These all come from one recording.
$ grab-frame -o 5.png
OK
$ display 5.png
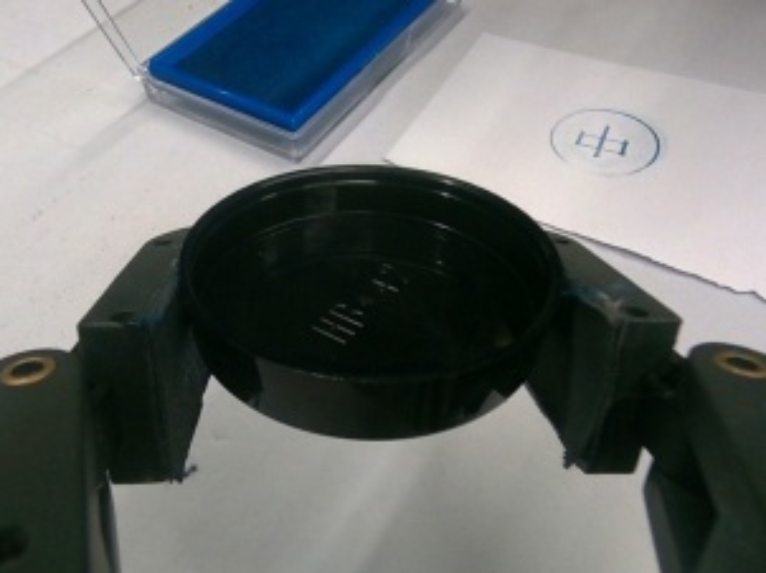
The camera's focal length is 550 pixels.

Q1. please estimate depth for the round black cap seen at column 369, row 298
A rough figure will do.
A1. roughly 11 cm

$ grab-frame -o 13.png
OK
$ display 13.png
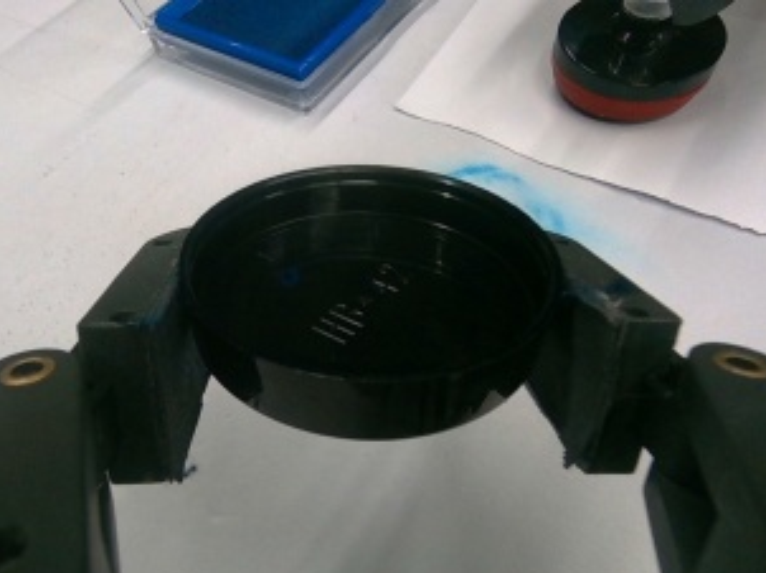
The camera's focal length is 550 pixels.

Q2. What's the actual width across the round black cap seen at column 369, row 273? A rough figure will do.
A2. roughly 5 cm

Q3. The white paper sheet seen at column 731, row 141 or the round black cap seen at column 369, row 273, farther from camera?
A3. the white paper sheet

